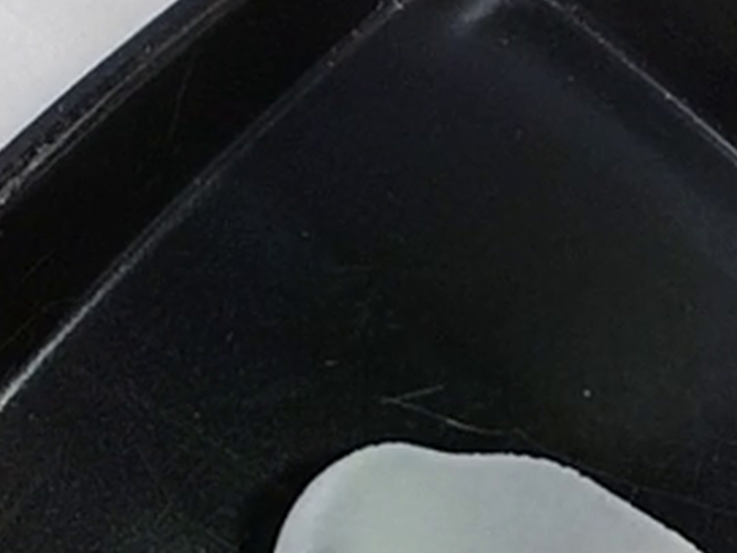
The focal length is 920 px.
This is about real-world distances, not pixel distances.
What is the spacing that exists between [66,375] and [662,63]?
0.115 m

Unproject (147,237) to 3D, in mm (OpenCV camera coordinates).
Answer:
(-30, -6, 124)

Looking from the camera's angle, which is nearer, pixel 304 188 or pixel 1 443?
pixel 1 443

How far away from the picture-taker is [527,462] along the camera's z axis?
0.398 feet

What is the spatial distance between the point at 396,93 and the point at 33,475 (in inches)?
3.07

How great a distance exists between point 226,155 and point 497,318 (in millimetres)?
46

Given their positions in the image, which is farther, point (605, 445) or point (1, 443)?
point (605, 445)

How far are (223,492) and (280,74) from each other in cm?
6.1

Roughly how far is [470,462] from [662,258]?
0.167 feet

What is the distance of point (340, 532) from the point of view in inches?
4.42

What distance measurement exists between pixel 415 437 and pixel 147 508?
3.7 cm

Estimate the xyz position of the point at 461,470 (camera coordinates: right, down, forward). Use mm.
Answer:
(12, 25, 118)

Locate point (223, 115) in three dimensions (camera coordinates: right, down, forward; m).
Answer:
(-0.021, -0.023, 0.130)

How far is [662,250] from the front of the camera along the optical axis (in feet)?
0.476

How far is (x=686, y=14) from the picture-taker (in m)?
0.156

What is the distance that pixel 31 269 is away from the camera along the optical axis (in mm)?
113

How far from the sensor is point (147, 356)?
4.64 inches

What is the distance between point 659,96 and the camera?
0.158 m

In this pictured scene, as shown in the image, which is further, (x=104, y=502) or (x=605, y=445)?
(x=605, y=445)

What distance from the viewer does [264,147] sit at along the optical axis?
13.3 centimetres

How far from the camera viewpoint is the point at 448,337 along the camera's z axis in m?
0.130
